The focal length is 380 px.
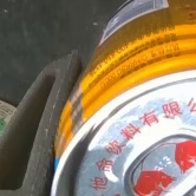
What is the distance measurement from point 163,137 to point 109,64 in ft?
0.078

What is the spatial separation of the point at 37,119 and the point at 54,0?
5.0 centimetres

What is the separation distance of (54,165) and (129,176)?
0.066 ft

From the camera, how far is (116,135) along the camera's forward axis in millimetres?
81

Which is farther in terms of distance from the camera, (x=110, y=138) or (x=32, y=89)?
(x=32, y=89)

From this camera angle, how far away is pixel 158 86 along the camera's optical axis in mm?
75

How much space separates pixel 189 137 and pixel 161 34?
1.07 inches

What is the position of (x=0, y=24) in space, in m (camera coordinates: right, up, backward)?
(-0.035, 0.027, -0.146)

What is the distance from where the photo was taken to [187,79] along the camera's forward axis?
74 millimetres

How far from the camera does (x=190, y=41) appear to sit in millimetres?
83

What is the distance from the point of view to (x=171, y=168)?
0.268 ft

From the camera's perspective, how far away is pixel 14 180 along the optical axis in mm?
96

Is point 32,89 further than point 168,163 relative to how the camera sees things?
Yes

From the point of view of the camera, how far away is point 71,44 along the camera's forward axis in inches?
5.74

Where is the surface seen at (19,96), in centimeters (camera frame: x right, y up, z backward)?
(-3.0, 0.1, -15.8)

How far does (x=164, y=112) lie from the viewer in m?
0.077

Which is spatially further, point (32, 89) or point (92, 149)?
point (32, 89)

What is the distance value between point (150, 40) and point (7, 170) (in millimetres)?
46

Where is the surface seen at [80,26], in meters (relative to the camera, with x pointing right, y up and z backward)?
(-0.006, 0.026, -0.142)

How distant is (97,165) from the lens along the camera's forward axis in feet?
0.274
